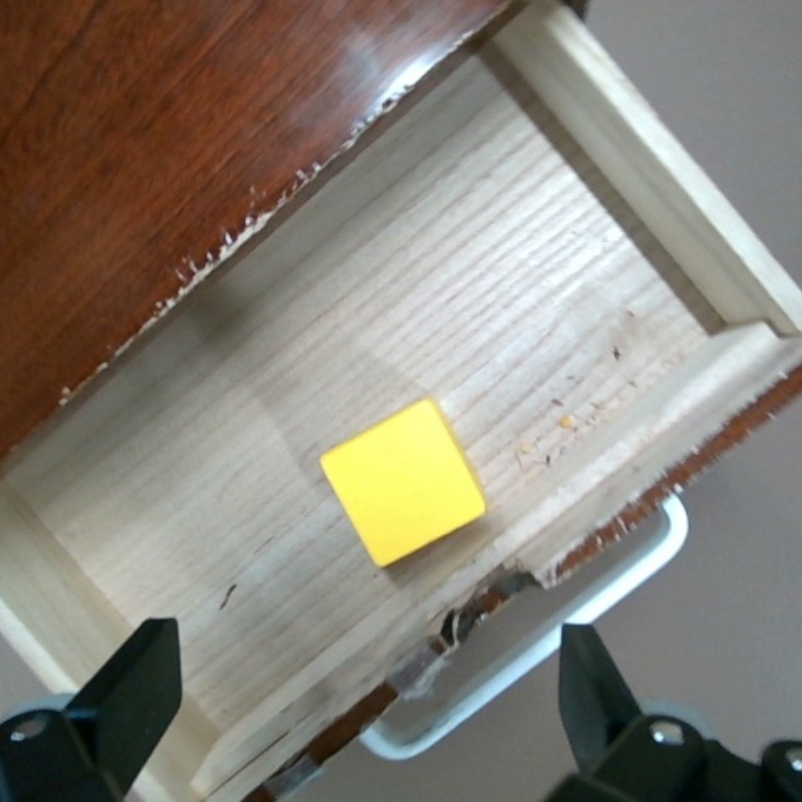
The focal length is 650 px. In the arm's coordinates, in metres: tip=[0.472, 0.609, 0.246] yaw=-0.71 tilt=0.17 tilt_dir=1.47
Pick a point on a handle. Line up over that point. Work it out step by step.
Handle: pixel (390, 742)
Going straight down, the gripper lands at: (410, 564)
Error right in the image ≈ -0.012 m
Error up in the image ≈ -0.079 m
Image right, in the arm's axes = (cos(yaw), sin(yaw)) = (cos(-0.71), sin(-0.71)) = (0.758, -0.652)
Image up, in the arm's axes = (-sin(yaw), cos(yaw)) = (0.652, 0.758)
Move = error right · image right + error up · image up = -0.012 · (0.758, -0.652) + (-0.079) · (0.652, 0.758) = (-0.061, -0.052) m
New position = tip + move = (0.472, 0.609) + (-0.061, -0.052) = (0.411, 0.557) m
Length of the move = √((-0.061)² + (-0.052)²) = 0.080 m
Lined up already (within 0.02 m)? 0.080 ≥ 0.02, so no
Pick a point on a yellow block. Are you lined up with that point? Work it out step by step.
Yellow block: pixel (401, 477)
Going straight down, the gripper lands at: (410, 564)
Error right in the image ≈ -0.002 m
Error up in the image ≈ 0.034 m
Image right, in the arm's axes = (cos(yaw), sin(yaw)) = (cos(-0.71), sin(-0.71)) = (0.758, -0.652)
Image up, in the arm's axes = (-sin(yaw), cos(yaw)) = (0.652, 0.758)
Move = error right · image right + error up · image up = -0.002 · (0.758, -0.652) + 0.034 · (0.652, 0.758) = (0.021, 0.027) m
New position = tip + move = (0.472, 0.609) + (0.021, 0.027) = (0.493, 0.636) m
Length of the move = √(0.021² + 0.027²) = 0.034 m
Lined up (within 0.02 m)? 0.034 ≥ 0.02, so no
